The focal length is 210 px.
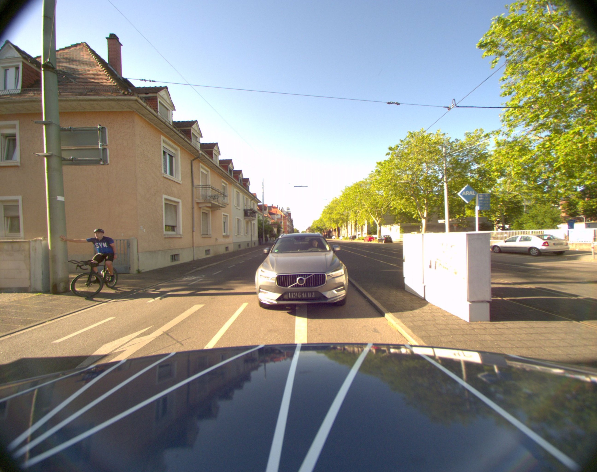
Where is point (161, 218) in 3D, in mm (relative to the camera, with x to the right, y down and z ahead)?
(-7203, -1019, 10955)

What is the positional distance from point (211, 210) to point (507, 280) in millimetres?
17431

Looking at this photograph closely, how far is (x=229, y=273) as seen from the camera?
1018 cm

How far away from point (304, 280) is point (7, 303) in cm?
775

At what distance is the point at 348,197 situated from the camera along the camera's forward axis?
48812 millimetres

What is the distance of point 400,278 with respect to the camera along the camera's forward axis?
730 centimetres

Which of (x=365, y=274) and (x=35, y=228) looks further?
(x=35, y=228)

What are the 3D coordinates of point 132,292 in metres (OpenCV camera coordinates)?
(-5.59, 1.79, 6.99)

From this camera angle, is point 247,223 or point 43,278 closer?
point 43,278

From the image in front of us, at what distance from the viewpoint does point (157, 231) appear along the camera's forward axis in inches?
419

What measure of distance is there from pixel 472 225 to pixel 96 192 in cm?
5633

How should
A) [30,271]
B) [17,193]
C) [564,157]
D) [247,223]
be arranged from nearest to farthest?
[30,271]
[17,193]
[564,157]
[247,223]

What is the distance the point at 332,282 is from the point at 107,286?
7032 millimetres

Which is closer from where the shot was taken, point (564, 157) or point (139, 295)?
point (139, 295)

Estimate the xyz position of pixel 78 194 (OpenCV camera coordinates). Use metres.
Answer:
(-9.66, -1.93, 9.18)

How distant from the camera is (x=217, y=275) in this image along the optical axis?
975 cm

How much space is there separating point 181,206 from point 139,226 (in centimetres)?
362

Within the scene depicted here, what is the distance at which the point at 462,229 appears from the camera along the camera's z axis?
43.5 m

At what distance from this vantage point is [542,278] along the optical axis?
6757 mm

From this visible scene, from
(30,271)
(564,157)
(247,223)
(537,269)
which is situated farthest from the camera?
(247,223)

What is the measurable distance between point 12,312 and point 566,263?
21.2 meters

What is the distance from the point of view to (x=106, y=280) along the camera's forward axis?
21.0ft

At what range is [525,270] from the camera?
8130mm
